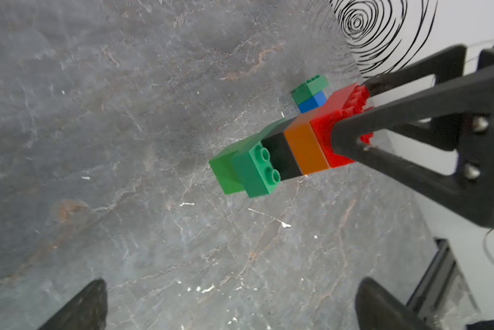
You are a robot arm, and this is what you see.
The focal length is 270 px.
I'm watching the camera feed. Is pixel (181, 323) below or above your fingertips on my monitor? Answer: Below.
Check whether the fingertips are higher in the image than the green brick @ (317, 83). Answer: No.
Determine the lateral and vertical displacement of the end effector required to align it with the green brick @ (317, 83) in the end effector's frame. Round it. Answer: 14 cm to the right, 4 cm down.
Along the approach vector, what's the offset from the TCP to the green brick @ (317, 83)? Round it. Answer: 36 cm.
